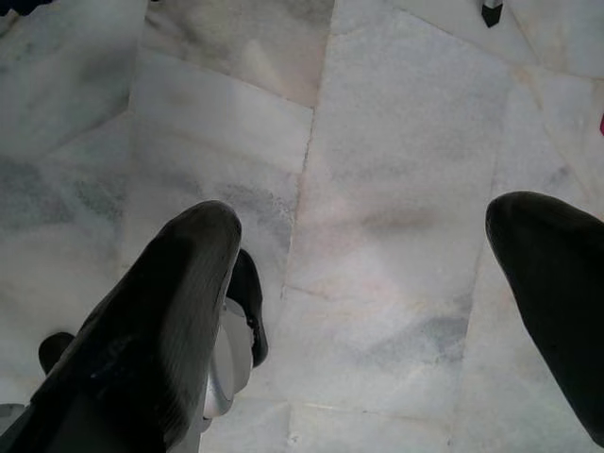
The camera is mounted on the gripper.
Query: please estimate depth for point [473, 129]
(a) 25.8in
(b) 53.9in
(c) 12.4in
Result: (a) 25.8in
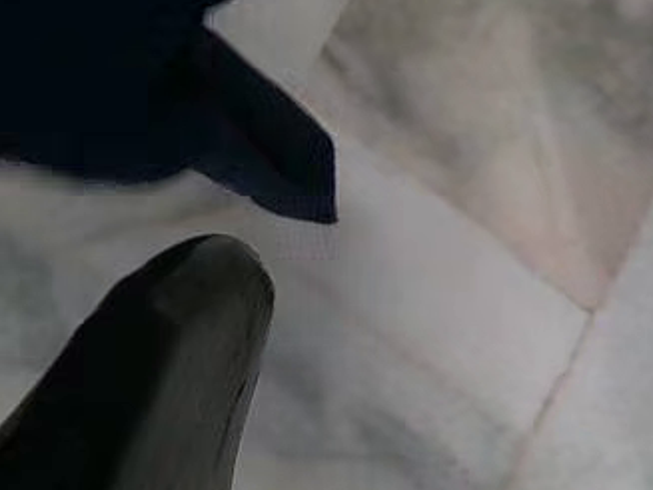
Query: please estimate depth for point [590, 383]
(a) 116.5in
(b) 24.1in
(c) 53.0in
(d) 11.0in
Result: (b) 24.1in
